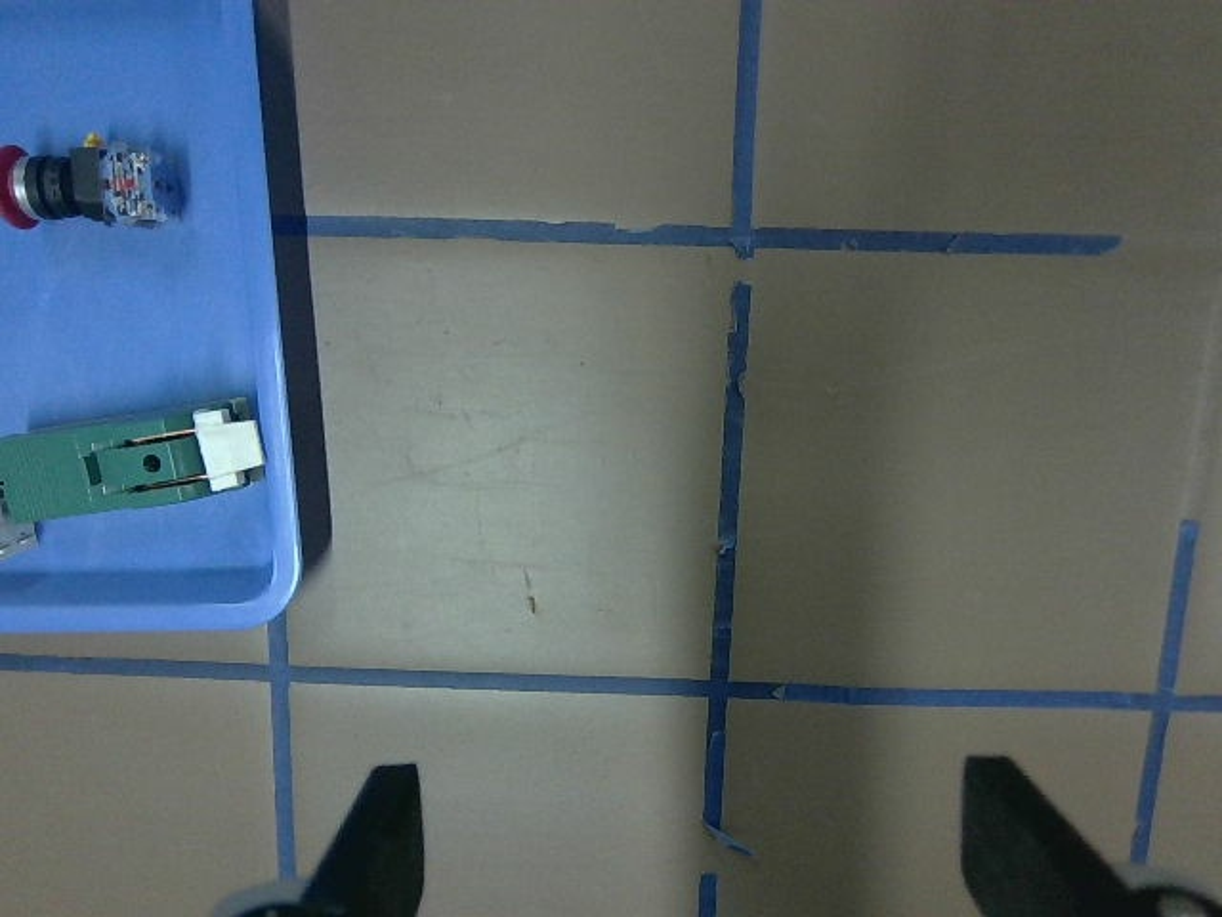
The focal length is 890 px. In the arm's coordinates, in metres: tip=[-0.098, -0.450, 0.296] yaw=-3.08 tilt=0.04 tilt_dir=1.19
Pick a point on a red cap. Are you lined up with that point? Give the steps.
Red cap: pixel (10, 153)
Spot straight below the gripper: (653, 487)
Error right in the picture ≈ -0.298 m
Error up in the picture ≈ 0.170 m
Picture right, in the arm's axes = (cos(yaw), sin(yaw)) = (cos(-3.08), sin(-3.08)) = (-0.998, -0.062)
Picture up, in the arm's axes = (-sin(yaw), cos(yaw)) = (0.062, -0.998)
Move = error right × picture right + error up × picture up = -0.298 × (-0.998, -0.062) + 0.170 × (0.062, -0.998) = (0.308, -0.151) m
Target = tip + move = (-0.098, -0.450) + (0.308, -0.151) = (0.210, -0.601) m
Length of the move = √(0.308² + (-0.151)²) = 0.343 m
Lined up (within 0.02 m)? 0.343 ≥ 0.02, so no
